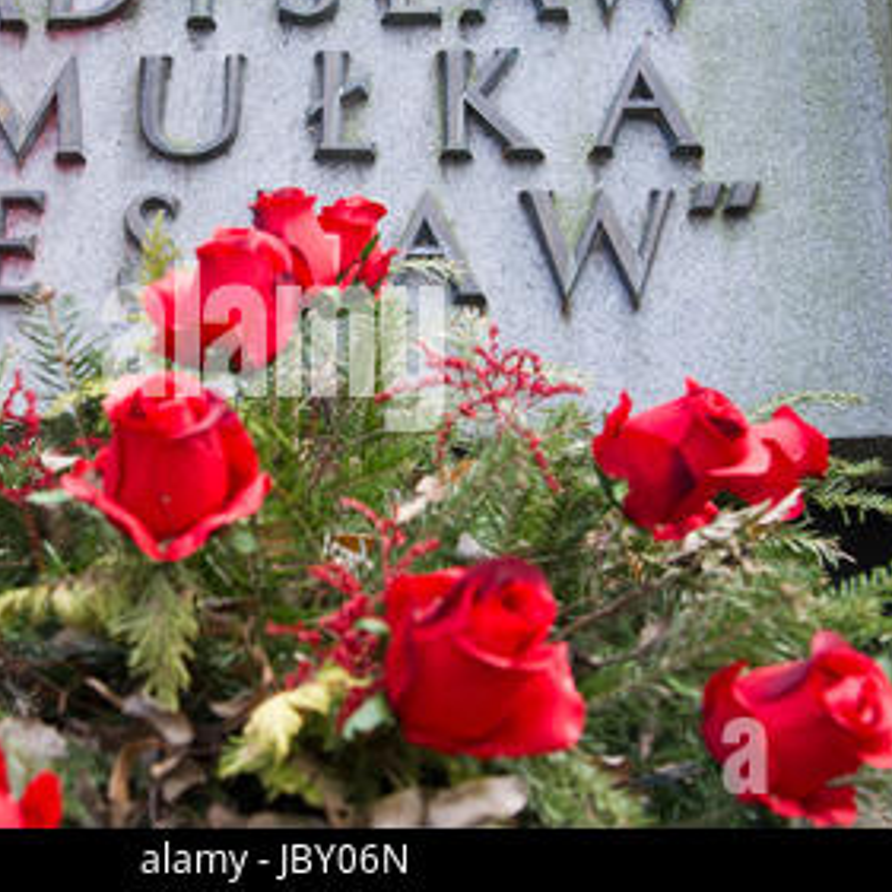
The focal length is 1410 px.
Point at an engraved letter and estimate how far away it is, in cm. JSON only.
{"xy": [598, 236], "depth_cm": 103.3}
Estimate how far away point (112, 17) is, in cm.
113.1
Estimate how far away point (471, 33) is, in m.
1.10
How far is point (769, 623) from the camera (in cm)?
54.6
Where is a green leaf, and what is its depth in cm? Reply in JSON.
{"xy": [160, 636], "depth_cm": 51.0}
